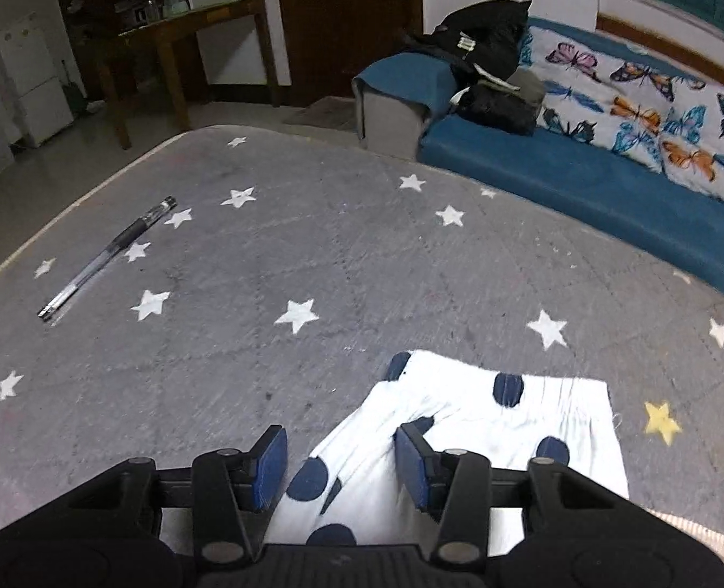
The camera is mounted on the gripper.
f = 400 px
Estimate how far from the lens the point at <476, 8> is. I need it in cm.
134.0 centimetres

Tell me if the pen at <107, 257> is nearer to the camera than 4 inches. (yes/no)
no

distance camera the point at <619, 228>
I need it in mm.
893 millimetres

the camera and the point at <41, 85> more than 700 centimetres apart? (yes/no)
no

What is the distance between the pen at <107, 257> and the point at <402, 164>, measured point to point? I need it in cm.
26.5 centimetres

